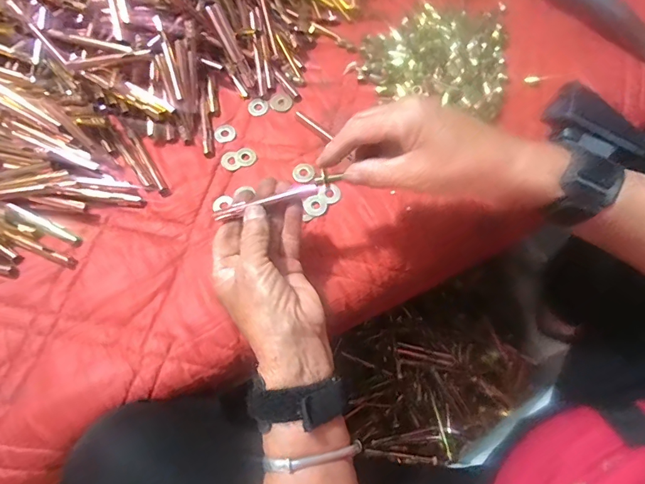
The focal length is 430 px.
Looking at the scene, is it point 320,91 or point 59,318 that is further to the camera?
point 320,91

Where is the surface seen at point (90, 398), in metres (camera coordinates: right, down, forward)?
(-0.193, 0.130, 0.357)

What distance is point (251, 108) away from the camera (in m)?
0.466

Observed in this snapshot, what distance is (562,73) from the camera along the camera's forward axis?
472 millimetres

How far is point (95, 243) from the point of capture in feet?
1.348

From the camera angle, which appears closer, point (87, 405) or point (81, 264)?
point (87, 405)

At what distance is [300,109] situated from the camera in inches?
18.21

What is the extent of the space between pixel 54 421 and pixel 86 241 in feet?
0.520

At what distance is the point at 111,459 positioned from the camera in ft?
1.002

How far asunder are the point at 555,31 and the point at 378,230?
32.4 cm

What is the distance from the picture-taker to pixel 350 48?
0.499 metres

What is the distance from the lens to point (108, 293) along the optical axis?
39.3 centimetres

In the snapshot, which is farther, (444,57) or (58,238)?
(444,57)

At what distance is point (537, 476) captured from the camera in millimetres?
336

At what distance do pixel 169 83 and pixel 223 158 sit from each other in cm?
9.3

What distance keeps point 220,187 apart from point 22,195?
184 millimetres

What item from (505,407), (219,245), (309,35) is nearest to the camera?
(219,245)

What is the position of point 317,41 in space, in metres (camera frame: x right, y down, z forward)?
(-0.005, -0.234, 0.503)

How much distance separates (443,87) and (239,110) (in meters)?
0.218

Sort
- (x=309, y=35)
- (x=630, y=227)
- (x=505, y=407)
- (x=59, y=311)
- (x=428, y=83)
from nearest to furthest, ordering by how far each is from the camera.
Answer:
(x=630, y=227), (x=59, y=311), (x=428, y=83), (x=309, y=35), (x=505, y=407)

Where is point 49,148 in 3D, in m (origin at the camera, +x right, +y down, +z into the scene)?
(-0.266, -0.091, 0.421)

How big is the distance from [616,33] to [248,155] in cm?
42.9

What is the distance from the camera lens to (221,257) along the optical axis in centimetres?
34.9
